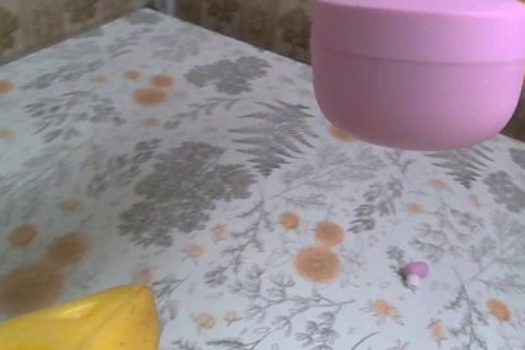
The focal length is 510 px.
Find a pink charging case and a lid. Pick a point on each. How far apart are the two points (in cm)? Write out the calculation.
Pink charging case: at (420, 61), depth ≈ 7.9 cm
Lid: at (422, 21), depth ≈ 7.6 cm
Offset in the image plane ≈ 0.6 cm
Depth offset = 7.9 - 7.6 = 0.3 cm
Total distance = sqrt(offset in the image plane^2 + depth offset^2) = sqrt(0.6^2 + 0.3^2) = 0.7 cm
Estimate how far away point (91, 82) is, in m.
0.607
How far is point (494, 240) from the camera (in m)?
0.515
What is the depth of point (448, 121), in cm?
8.4
